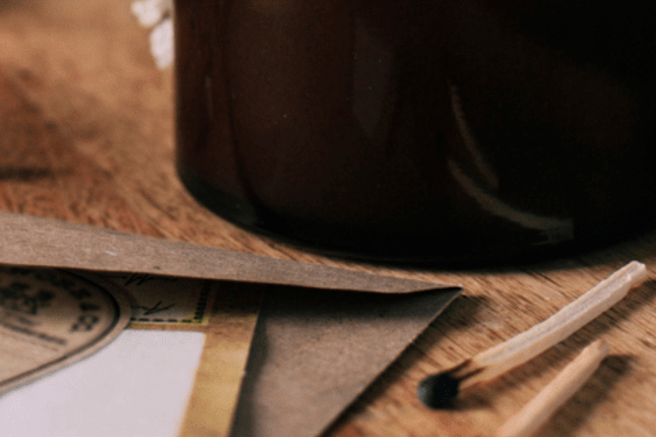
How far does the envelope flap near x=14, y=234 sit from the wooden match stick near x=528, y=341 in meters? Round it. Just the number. 0.07
